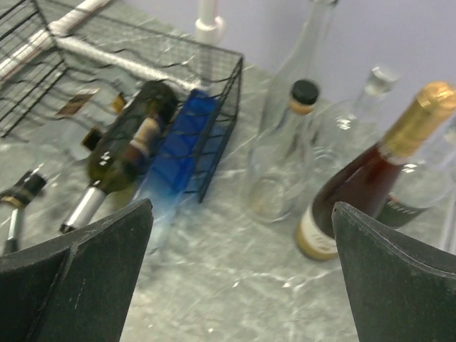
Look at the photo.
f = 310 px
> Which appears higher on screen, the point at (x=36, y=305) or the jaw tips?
The jaw tips.
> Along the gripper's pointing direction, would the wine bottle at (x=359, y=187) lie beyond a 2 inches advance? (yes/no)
Yes.
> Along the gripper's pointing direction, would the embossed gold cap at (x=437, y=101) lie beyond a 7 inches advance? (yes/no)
No.
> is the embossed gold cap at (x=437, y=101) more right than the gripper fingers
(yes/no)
Yes.
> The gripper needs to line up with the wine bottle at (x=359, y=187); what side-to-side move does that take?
11.6 centimetres to the right.
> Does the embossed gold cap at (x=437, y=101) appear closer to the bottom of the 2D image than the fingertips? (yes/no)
No.
